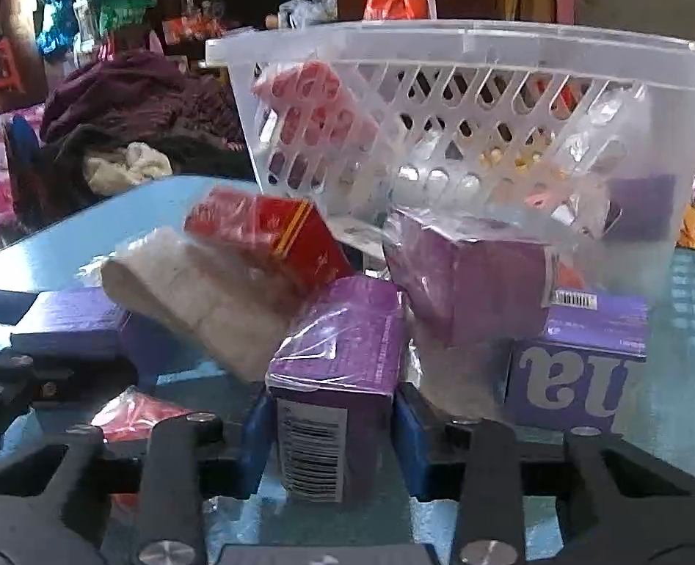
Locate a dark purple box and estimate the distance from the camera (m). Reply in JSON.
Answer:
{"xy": [332, 384], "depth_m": 0.125}

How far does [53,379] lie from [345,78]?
181 millimetres

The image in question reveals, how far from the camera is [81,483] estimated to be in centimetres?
7.3

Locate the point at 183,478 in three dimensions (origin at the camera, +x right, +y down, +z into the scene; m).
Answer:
(-0.025, 0.030, 0.076)

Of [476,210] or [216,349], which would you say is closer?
[216,349]

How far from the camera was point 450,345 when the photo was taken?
0.544ft

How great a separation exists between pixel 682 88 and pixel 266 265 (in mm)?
161

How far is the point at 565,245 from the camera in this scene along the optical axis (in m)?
0.23

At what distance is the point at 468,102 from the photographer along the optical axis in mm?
217

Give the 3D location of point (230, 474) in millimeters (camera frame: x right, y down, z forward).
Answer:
(-21, 35, 94)

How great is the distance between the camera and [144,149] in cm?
101.4

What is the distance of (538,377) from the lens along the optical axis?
0.17 meters

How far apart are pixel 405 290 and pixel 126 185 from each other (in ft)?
2.97

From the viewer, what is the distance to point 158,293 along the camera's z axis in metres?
0.18

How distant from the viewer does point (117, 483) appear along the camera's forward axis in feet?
0.28

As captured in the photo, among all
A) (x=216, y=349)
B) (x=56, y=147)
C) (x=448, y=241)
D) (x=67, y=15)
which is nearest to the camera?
(x=448, y=241)

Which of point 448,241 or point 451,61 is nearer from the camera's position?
point 448,241

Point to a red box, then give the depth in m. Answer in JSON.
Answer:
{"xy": [273, 238], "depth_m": 0.177}

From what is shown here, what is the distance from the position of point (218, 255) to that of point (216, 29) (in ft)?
10.05

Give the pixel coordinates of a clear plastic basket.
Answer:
[486,69]
